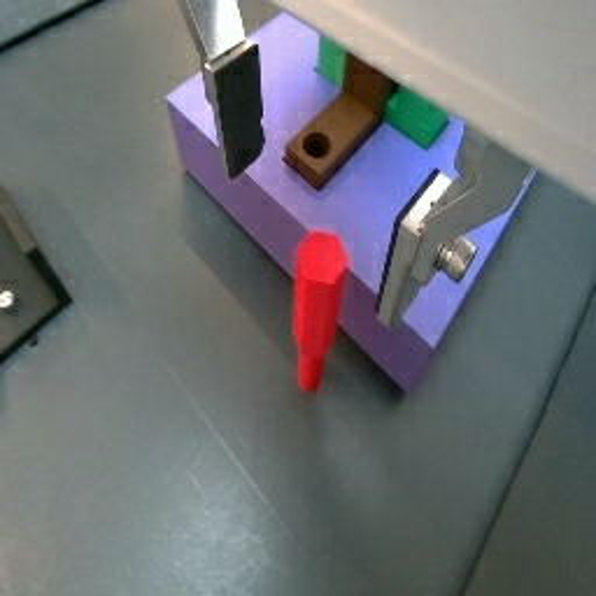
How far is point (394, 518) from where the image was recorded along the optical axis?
0.681 ft

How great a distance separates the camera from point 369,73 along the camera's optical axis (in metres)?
0.240

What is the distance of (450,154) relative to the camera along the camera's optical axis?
0.251 meters

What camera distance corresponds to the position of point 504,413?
235 millimetres

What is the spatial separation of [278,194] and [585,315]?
0.750 ft

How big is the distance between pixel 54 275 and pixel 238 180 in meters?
0.132

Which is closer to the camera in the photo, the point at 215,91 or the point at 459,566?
the point at 215,91

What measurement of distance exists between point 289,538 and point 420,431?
3.70 inches

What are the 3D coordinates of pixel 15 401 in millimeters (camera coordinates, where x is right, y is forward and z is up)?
(-177, 230, -50)

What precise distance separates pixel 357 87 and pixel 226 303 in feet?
0.480

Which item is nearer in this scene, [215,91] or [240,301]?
[215,91]

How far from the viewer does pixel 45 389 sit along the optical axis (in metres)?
0.233

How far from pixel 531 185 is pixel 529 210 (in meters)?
0.026

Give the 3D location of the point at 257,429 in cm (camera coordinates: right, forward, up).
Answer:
(-2.1, 22.6, -6.2)

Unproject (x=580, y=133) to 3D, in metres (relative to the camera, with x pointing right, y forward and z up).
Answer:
(0.046, 0.057, 0.019)

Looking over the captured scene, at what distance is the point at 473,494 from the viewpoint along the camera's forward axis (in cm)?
21.4

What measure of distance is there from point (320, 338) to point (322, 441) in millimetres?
66

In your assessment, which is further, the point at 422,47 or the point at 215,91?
the point at 215,91

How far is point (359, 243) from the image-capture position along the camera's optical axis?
218mm

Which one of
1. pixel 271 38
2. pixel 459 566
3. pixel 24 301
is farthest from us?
pixel 271 38

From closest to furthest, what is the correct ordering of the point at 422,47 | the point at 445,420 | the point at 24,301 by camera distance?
1. the point at 422,47
2. the point at 445,420
3. the point at 24,301

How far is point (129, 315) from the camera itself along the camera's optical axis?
25.7 centimetres

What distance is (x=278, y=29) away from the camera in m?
0.311
